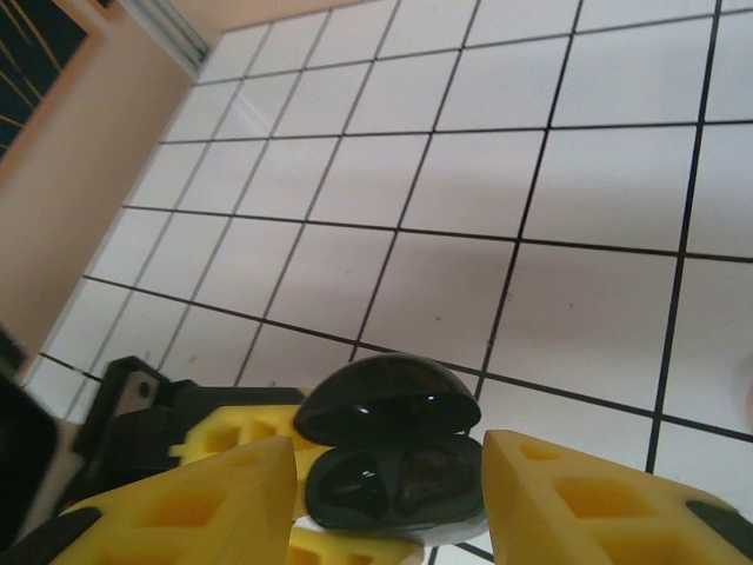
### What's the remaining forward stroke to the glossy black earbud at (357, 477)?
1.3 cm

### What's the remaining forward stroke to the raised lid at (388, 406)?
1.9 cm

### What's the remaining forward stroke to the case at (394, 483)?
0.9 cm

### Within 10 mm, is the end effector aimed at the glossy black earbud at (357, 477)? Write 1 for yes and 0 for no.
0

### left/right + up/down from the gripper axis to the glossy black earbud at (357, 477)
0.7 cm left / 2.1 cm down

